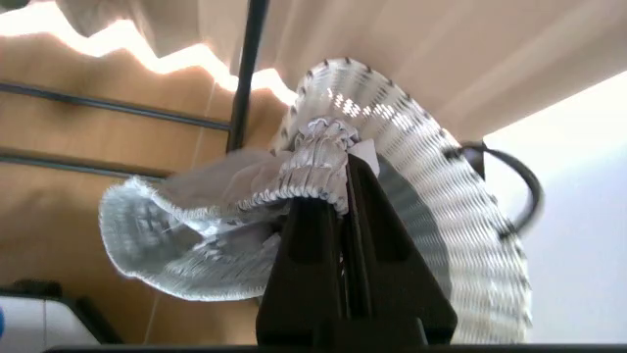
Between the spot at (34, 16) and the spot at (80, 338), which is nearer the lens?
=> The spot at (80, 338) is nearer.
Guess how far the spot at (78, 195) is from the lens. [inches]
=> The camera is 24.5 inches from the spot at (78, 195).
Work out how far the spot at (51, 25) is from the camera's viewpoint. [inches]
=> The spot at (51, 25) sits about 24.5 inches away.
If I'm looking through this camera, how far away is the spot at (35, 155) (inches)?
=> It's roughly 23.5 inches from the lens.
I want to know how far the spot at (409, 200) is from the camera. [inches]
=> Maybe 23.3 inches.
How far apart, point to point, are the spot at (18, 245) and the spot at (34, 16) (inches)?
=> Around 17.5 inches.
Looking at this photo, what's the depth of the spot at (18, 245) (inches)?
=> Depth: 23.1 inches.
